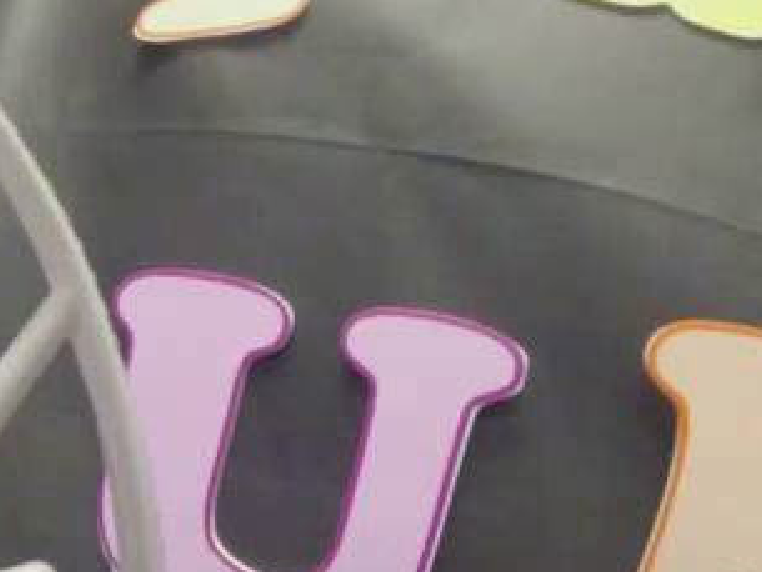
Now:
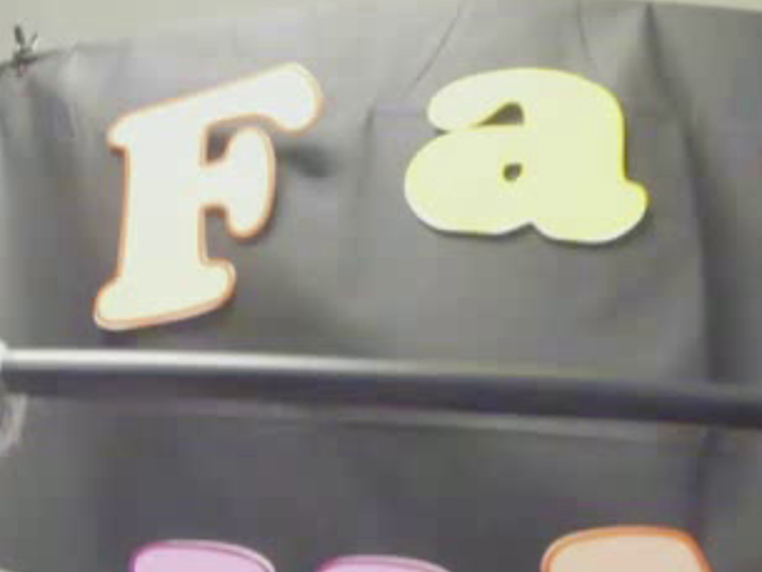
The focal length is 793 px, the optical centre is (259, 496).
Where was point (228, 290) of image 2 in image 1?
[298, 10]
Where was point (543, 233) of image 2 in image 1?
[679, 16]
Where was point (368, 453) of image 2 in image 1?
[439, 194]
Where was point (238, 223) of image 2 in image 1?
out of view
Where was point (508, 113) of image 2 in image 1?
out of view
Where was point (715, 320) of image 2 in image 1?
out of view
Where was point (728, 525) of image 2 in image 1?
out of view
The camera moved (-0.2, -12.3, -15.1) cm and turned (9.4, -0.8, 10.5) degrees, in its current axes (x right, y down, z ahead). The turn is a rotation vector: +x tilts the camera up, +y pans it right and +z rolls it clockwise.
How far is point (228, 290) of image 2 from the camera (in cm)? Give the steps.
In image 1: (298, 10)
Lens distortion: too large to triangulate
Estimated depth ≈ 76.0 cm
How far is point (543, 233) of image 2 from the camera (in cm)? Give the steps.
In image 1: (679, 16)
Lens distortion: too large to triangulate
Estimated depth ≈ 66.8 cm
